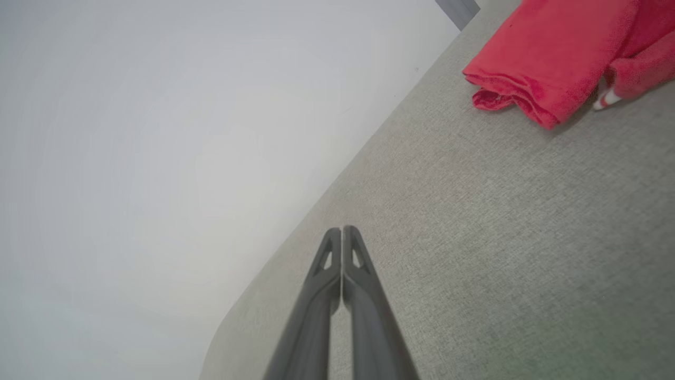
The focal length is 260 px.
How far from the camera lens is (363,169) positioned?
377mm

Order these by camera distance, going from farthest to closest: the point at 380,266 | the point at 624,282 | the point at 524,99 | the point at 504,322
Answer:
the point at 380,266
the point at 524,99
the point at 504,322
the point at 624,282

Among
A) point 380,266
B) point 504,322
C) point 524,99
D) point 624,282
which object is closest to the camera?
point 624,282

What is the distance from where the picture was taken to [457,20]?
1.718 ft

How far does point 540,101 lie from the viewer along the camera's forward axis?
0.15 meters

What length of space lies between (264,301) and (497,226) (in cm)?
42.1

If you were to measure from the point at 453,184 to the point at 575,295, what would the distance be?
0.11m

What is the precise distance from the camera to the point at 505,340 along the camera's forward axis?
138 mm

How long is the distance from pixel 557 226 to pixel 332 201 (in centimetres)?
30.5

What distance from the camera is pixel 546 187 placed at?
0.502 feet

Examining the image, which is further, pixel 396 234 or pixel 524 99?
pixel 396 234

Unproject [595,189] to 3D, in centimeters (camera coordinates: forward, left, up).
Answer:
(13.2, -13.6, 0.0)

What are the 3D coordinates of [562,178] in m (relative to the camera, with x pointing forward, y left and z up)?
(0.148, -0.131, 0.007)

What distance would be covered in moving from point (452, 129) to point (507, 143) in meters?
0.07

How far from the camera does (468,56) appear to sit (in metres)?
0.30

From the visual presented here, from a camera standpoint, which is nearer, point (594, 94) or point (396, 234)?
point (594, 94)

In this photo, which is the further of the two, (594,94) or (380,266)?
(380,266)

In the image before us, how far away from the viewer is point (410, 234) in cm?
22.8

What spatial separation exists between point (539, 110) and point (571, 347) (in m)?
0.13

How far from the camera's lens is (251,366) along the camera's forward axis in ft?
1.25

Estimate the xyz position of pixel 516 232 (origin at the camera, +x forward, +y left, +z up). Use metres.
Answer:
(0.156, -0.108, -0.026)

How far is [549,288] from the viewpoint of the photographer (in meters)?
0.13

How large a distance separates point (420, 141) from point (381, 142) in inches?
3.77
